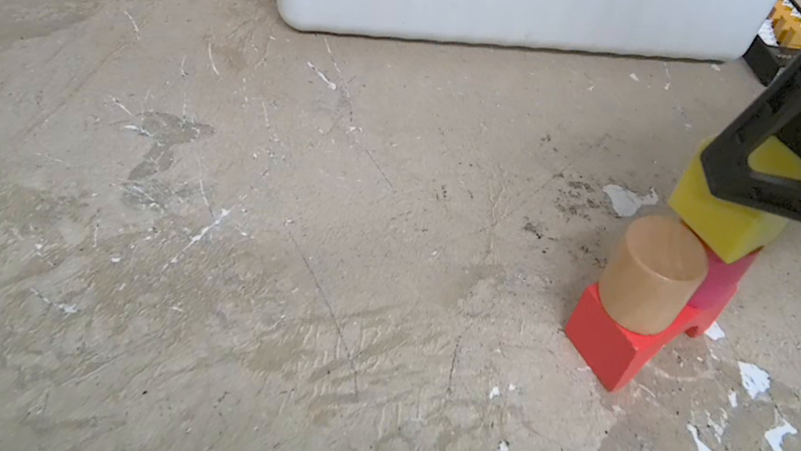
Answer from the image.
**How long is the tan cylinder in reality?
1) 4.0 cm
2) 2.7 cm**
1

